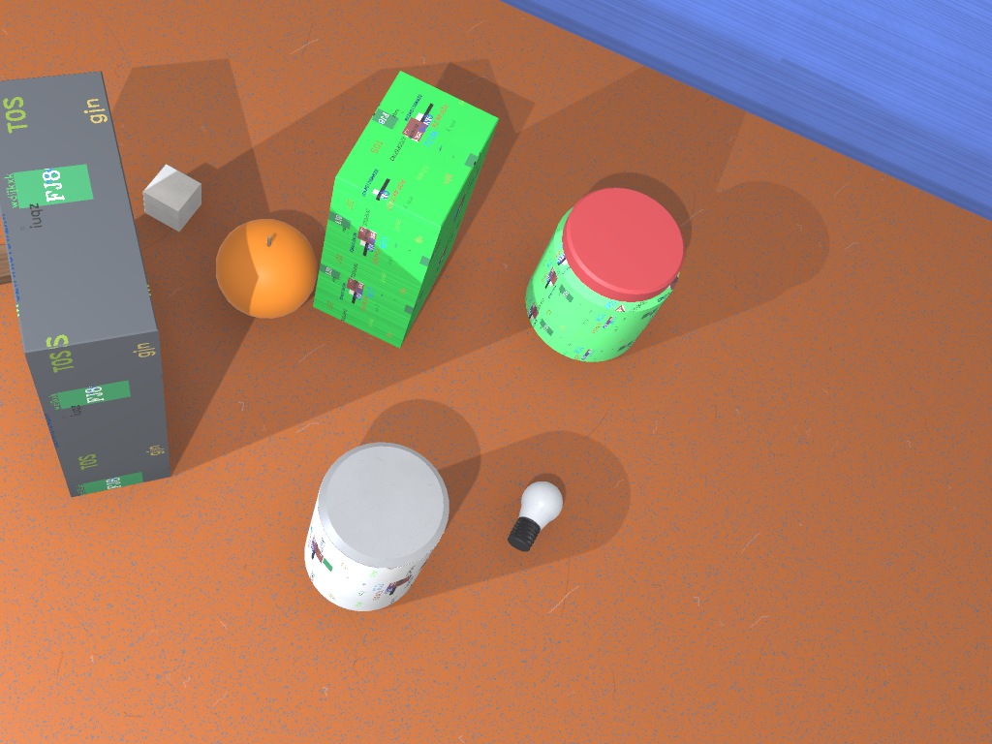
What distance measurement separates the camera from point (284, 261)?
74.9cm

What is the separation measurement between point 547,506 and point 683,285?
23.0 cm

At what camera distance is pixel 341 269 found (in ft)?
2.455

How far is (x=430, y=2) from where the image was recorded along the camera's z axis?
947 millimetres

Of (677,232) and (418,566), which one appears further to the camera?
(677,232)

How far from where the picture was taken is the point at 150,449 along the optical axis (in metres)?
0.681

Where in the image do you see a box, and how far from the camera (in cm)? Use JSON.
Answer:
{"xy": [81, 282], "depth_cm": 55.0}

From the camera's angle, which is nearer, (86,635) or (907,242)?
(86,635)

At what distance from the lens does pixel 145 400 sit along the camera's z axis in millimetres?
617

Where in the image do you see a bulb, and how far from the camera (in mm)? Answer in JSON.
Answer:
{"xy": [535, 513], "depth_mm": 753}

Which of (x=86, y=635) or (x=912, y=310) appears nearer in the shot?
(x=86, y=635)

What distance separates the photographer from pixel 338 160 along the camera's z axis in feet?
2.830

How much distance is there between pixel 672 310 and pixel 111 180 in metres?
0.444

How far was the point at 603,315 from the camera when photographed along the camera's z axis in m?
0.768

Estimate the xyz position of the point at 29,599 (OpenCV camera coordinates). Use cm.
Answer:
(-27.7, 13.5, 68.4)

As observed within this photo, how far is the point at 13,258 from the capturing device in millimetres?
548

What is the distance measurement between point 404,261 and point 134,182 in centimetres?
23.6

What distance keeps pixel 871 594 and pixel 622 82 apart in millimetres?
452

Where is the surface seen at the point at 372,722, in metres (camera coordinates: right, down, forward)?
(-0.075, 0.212, 0.698)
